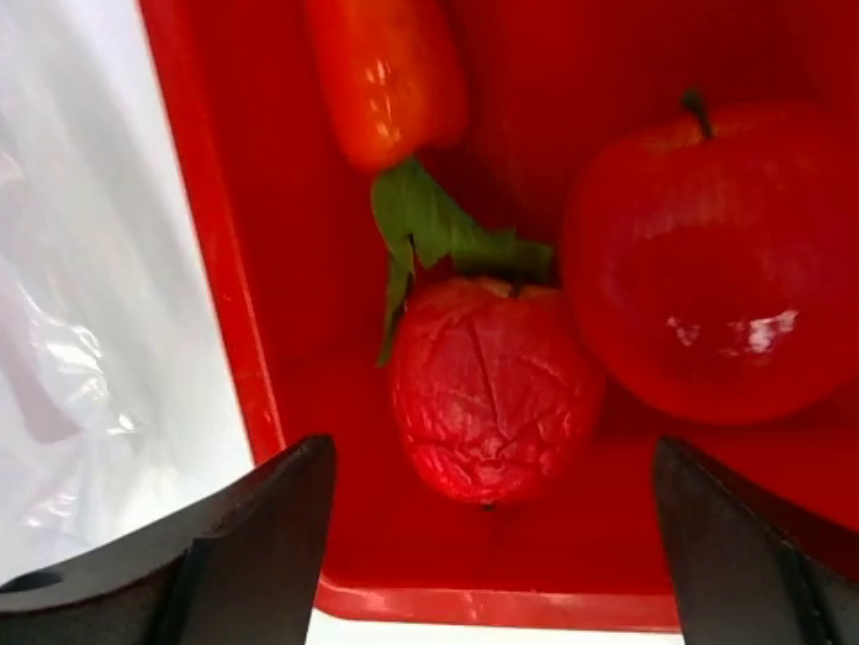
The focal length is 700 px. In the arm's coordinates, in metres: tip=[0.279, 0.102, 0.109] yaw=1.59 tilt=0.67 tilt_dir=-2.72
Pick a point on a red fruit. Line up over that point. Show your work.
Red fruit: at (498, 385)
Where the gripper would land: (532, 402)
Gap right in the picture: about -0.008 m
Gap up in the picture: about 0.005 m
Picture right, in the arm's axes = (cos(yaw), sin(yaw)) = (cos(1.59), sin(1.59)) = (-0.019, 1.000)
Picture up, in the arm's axes = (-sin(yaw), cos(yaw)) = (-1.000, -0.019)
Move = gap right * picture right + gap up * picture up = -0.008 * (-0.019, 1.000) + 0.005 * (-1.000, -0.019) = (-0.005, -0.008) m
Target = tip + move = (0.279, 0.102) + (-0.005, -0.008) = (0.274, 0.094) m
Length of the move = sqrt((-0.005)^2 + (-0.008)^2) = 0.009 m
Lined up before the move (within 0.02 m)? 0.009 < 0.02, so yes
